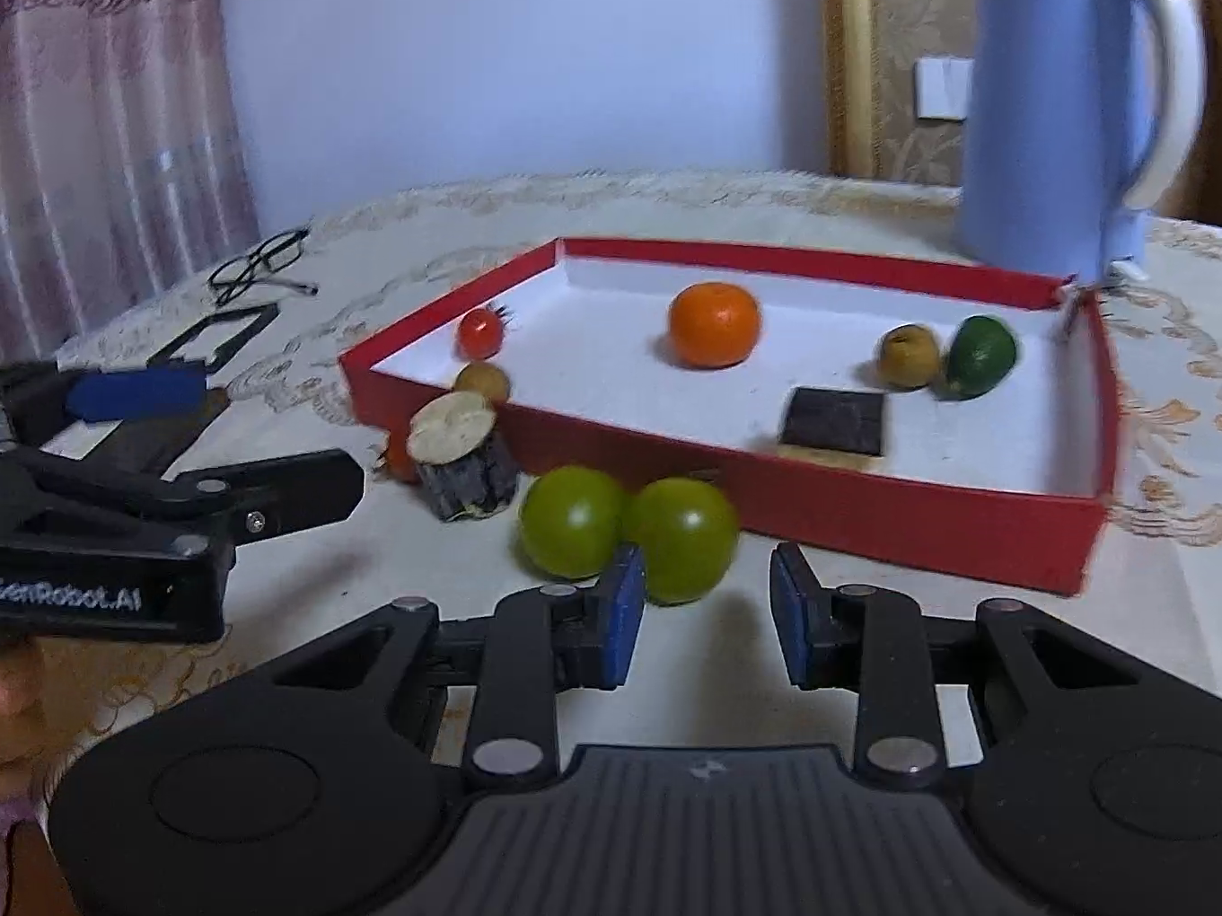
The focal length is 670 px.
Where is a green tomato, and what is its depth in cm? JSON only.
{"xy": [681, 523], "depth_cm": 17.5}
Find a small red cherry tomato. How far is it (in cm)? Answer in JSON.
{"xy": [481, 329], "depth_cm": 33.6}
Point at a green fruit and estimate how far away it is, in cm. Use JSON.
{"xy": [985, 348], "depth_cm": 26.7}
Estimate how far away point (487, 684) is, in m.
0.068
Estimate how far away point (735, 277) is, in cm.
38.0
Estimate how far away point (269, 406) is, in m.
0.317
